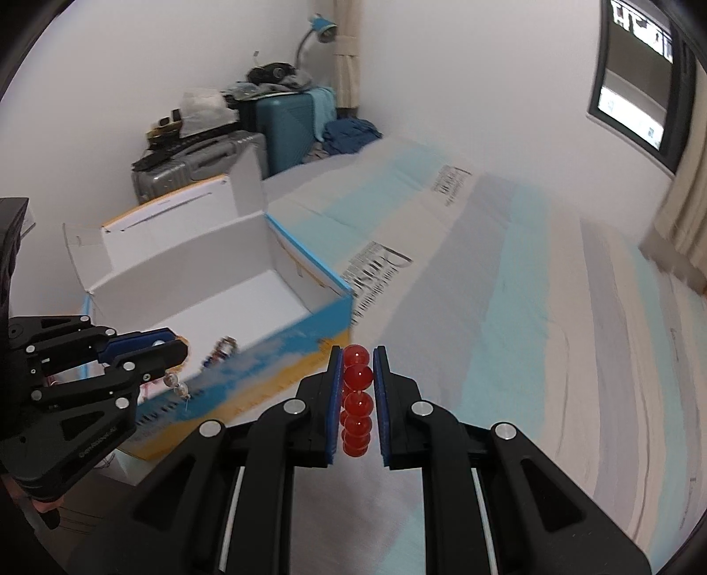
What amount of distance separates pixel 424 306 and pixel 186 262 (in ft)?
1.339

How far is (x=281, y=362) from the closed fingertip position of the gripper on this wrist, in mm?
190

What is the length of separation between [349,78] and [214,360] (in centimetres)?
112.6

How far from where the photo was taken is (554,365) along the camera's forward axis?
15.44 inches

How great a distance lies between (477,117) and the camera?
84.9 centimetres

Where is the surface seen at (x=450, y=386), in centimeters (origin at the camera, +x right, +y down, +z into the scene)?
(12.8, 14.0, 35.8)

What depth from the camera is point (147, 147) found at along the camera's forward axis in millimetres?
620

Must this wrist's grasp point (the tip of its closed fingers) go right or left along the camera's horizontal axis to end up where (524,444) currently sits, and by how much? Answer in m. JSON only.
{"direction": "right", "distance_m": 0.046}

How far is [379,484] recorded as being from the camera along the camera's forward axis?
0.833 feet

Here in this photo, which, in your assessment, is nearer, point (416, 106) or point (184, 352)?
point (184, 352)

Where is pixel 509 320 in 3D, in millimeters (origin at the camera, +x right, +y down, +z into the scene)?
(285, 61, 464)

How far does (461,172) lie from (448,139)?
7.96 inches

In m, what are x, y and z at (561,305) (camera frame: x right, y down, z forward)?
(0.466, 0.039, 0.507)

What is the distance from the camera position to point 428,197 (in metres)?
0.785

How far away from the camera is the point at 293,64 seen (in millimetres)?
916

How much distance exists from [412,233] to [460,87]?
2.379ft

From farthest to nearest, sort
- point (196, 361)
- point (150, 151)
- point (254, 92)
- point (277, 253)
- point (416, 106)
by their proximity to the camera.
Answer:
1. point (416, 106)
2. point (254, 92)
3. point (150, 151)
4. point (277, 253)
5. point (196, 361)

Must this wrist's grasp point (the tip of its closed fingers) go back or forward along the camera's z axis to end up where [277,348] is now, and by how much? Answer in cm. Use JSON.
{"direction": "forward", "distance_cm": 14.0}

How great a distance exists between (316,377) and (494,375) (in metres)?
0.371

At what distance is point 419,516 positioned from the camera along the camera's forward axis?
8.90 inches

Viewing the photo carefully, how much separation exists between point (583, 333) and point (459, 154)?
852mm

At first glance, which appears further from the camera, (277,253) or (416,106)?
(416,106)

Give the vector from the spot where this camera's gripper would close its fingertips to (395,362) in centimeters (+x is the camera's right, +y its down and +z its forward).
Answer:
(4.9, 6.9, 25.1)

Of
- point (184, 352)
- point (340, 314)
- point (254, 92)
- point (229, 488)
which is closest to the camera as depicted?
point (229, 488)

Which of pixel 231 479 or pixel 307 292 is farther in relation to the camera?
pixel 307 292

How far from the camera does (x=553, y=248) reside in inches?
25.98

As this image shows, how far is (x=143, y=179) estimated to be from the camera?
1.791ft
